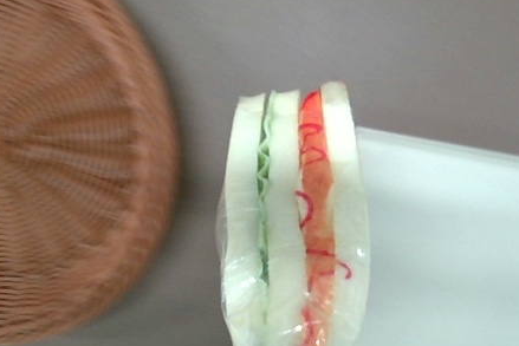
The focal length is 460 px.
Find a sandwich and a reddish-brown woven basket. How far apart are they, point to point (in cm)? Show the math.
Sandwich: pixel (296, 271), depth ≈ 12.8 cm
Reddish-brown woven basket: pixel (43, 154), depth ≈ 34.5 cm
Gap across the image ≈ 21.7 cm
Depth gap = 34.5 - 12.8 = 21.7 cm
Straight-line distance = sqrt(gap across the image^2 + depth gap^2) = sqrt(21.7^2 + 21.7^2) = 30.7 cm
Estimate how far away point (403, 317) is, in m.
0.401
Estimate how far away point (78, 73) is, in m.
0.329
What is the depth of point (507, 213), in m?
0.383
